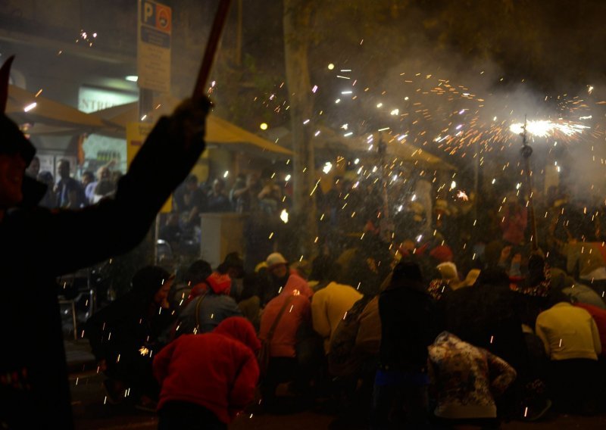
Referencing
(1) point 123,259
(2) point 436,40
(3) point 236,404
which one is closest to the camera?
(3) point 236,404

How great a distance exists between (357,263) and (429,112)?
7002 millimetres

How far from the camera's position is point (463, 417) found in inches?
227

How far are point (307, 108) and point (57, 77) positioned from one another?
7159 millimetres

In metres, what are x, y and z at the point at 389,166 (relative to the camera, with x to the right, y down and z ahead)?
(1.83, -1.02, 16.50)

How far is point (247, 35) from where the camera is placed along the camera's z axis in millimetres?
20234

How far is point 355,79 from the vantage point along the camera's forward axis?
58.1 feet

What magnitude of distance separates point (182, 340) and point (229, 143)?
9.79 meters

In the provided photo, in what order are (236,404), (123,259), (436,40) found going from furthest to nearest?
(436,40)
(123,259)
(236,404)

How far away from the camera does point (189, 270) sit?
9242 mm

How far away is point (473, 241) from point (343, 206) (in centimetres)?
293

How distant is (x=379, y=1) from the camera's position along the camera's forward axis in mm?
14352

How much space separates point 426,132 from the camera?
60.3 feet

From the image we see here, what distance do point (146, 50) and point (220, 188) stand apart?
22.1ft

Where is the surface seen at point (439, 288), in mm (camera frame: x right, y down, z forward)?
(1349, 729, 7711)

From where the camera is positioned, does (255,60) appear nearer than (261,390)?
No

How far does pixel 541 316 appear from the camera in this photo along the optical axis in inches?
317

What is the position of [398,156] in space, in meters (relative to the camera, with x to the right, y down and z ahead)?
(2.08, -1.27, 16.94)

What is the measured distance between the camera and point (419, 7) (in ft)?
49.8

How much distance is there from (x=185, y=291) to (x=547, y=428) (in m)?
4.06

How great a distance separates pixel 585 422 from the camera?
8.11 meters

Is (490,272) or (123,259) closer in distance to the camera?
(490,272)

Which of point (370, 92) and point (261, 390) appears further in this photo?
point (370, 92)
